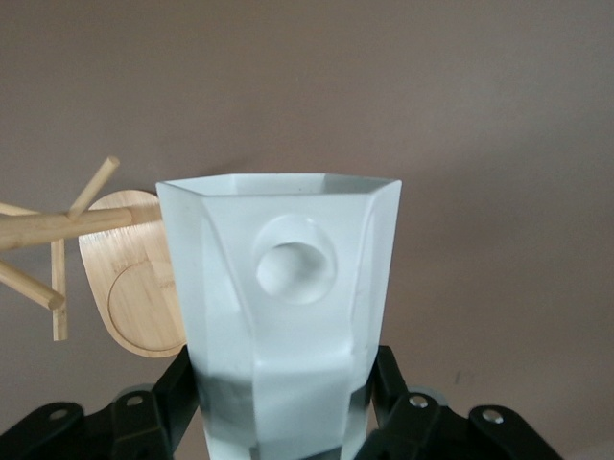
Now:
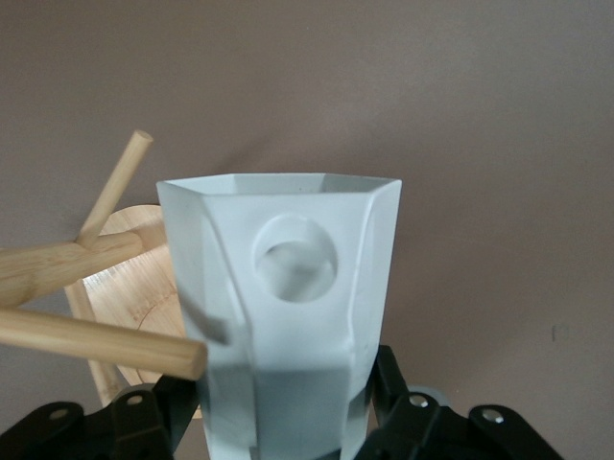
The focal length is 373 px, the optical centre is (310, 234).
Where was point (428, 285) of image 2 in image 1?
hidden
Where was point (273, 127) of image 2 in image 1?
[251, 152]
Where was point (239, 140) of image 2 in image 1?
[222, 156]
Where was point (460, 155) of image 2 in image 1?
[407, 206]
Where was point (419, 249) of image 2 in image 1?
hidden
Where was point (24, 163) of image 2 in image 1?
[65, 142]
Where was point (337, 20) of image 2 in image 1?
[323, 75]
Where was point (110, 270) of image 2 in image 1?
[105, 233]
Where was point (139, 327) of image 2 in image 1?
[116, 279]
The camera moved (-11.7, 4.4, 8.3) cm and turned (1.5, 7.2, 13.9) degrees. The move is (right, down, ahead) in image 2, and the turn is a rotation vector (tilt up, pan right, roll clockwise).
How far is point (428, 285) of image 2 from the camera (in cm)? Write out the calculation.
Same point in image 1: hidden, so can't triangulate
Estimated depth ≈ 42.2 cm
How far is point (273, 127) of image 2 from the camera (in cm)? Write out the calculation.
Same point in image 1: (251, 152)
Lens distortion: small
Corrected for the turn = (251, 152) rotated by (-1.5, -7.2, -13.9) degrees = (185, 182)
Parallax in x = 185 - 273 = -88 px
Pixels from centre = 185 - 310 = -125 px
Depth = (focal length * move right - pixels from centre * move ahead) / parallax = (373 * (-11.7) - (-125) * 8.3) / (-88) = (-4364.1 - (-1037.5)) / (-88) = -3326.6 / (-88) = 37.8 cm
